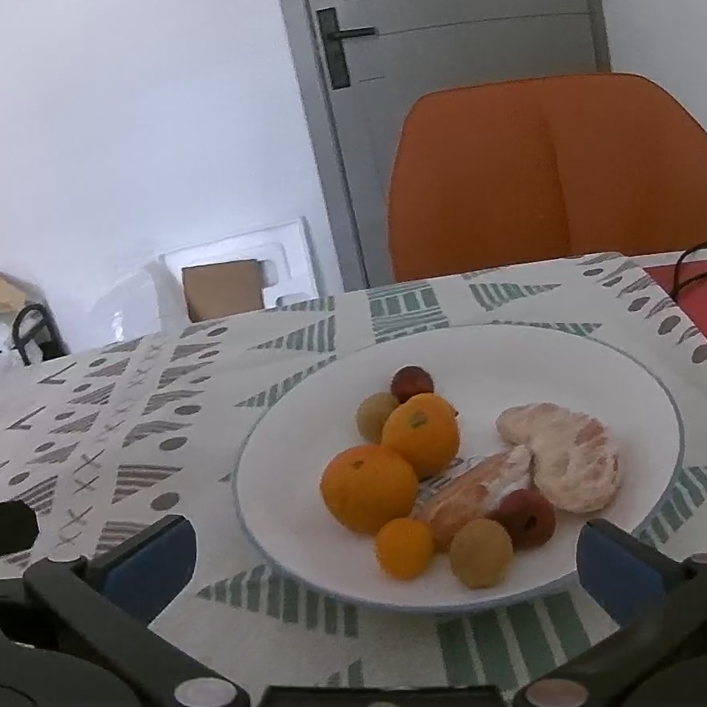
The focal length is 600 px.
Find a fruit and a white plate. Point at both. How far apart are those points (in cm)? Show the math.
Fruit: pixel (367, 483), depth ≈ 25.8 cm
White plate: pixel (487, 371), depth ≈ 33.9 cm
Difference across the image ≈ 8.3 cm
Depth difference = 33.9 - 25.8 = 8.1 cm
Straight-line distance = sqrt(difference across the image^2 + depth difference^2) = sqrt(8.3^2 + 8.1^2) = 11.6 cm
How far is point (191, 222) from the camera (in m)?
1.696
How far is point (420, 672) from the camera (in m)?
0.206
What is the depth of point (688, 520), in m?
0.239
